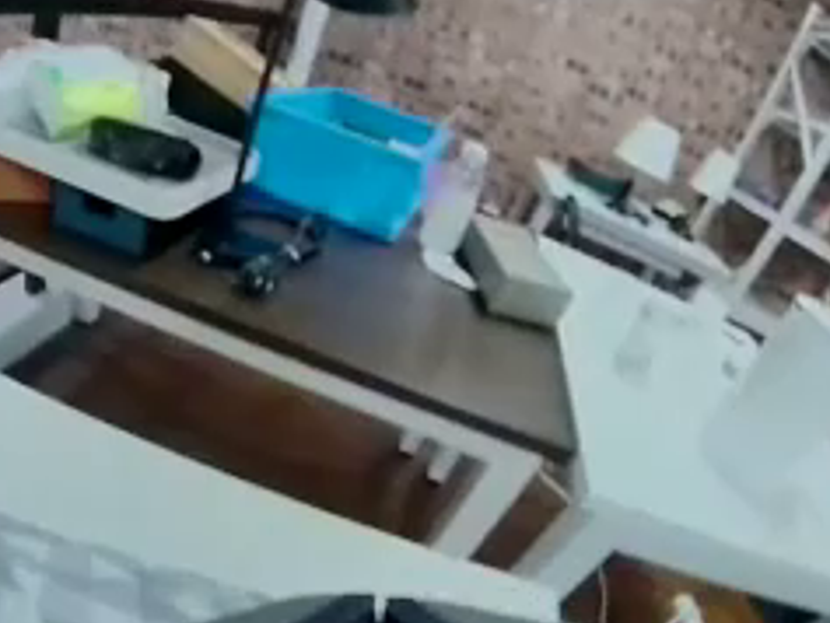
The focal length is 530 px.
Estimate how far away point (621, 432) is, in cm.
59.8
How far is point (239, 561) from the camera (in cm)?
31.7
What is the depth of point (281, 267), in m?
0.632
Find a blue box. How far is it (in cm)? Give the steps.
Position in the image: (344, 159)
Opposite edges: (261, 128), (425, 187)
Apparent size = sqrt((425 - 261)**2 + (187 - 128)**2) = 174 px
Real size ~ 28.2 cm
Distance from the camera = focal length * real size / apparent size = 530 * 28.2 / 174 = 85.9 cm
